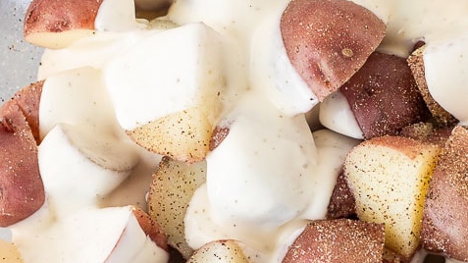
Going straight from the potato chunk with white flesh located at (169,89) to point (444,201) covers 0.080m.
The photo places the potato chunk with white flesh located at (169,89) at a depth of 0.378m.
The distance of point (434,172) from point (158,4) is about 0.102m.
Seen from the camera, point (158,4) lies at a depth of 0.412m.
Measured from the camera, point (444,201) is 0.370m away.
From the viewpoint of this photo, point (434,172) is 0.372m away.
